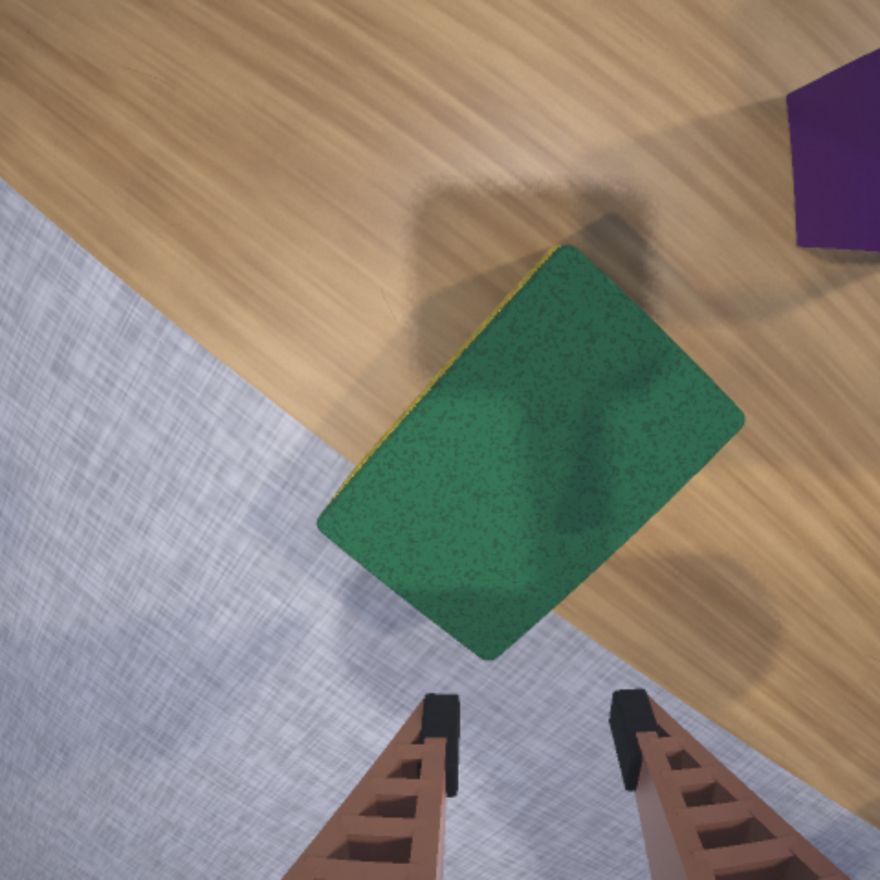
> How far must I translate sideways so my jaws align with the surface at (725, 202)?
right 6.0 centimeters
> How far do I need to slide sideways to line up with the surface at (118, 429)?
left 13.3 centimeters
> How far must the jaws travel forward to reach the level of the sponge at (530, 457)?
5.9 centimeters
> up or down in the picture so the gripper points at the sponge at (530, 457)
up
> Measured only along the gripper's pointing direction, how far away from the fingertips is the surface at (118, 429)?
10.7 centimeters
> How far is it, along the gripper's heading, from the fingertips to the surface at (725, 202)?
9.5 centimeters
